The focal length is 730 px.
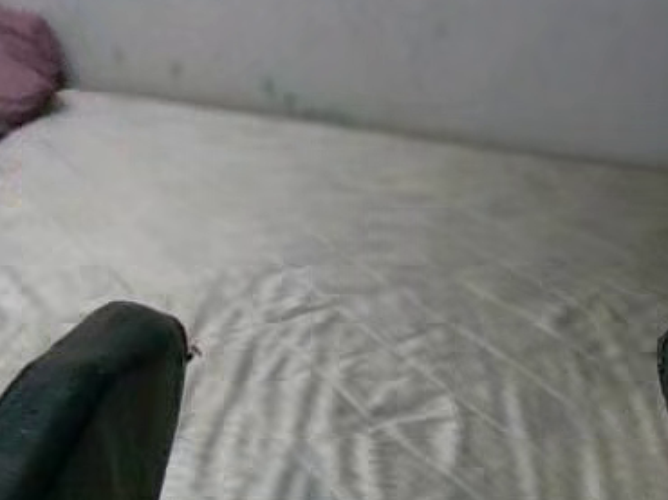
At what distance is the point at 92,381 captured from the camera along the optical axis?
7.4 centimetres

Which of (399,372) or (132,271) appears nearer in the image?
(399,372)

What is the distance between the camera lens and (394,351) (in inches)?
31.26

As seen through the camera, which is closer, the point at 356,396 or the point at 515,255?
the point at 356,396

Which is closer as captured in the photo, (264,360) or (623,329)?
(264,360)

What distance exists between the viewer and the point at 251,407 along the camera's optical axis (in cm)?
68.9

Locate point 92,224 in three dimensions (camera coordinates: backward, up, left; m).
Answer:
(-0.987, 0.033, 0.316)

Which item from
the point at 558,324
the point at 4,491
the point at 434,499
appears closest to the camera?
the point at 4,491

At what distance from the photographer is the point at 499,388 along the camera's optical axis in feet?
2.47

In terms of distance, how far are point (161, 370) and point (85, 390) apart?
0.068 feet

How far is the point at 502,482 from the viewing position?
2.078 ft

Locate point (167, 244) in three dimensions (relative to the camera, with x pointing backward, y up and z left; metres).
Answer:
(-0.955, 0.006, 0.213)

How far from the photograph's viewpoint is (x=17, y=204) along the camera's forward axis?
1.02 m

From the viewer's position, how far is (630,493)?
2.100 feet

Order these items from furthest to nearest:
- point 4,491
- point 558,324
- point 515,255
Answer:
point 515,255 → point 558,324 → point 4,491

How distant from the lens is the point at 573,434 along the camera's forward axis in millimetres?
704

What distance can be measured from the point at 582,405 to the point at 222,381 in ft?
1.20

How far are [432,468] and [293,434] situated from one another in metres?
0.13

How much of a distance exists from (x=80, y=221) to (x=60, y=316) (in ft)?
0.77

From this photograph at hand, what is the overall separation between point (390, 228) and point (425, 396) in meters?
0.38

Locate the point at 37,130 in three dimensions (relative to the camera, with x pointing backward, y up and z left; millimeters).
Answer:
(-1275, 199, 498)

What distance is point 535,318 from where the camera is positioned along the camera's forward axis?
0.89 meters

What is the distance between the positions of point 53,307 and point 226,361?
0.682ft
